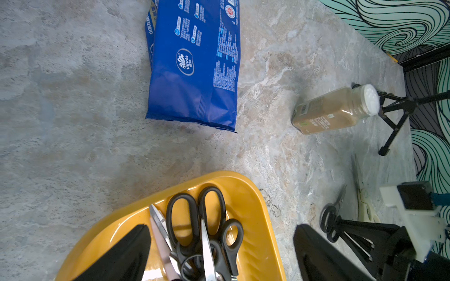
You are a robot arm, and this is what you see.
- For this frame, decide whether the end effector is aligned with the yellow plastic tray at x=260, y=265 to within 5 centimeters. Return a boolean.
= false
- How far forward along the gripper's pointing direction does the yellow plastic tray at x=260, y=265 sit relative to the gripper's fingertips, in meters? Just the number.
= 0.041
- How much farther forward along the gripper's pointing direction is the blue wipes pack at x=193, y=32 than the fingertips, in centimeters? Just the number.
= 15.2
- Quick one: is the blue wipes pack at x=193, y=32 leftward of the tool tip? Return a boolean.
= true
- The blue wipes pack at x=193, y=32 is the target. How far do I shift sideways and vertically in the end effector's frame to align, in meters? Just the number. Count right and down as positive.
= [-0.033, -0.112]
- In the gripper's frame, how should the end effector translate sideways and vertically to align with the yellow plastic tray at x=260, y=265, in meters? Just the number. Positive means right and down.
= [0.045, 0.114]
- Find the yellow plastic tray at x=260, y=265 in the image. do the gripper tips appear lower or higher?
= higher
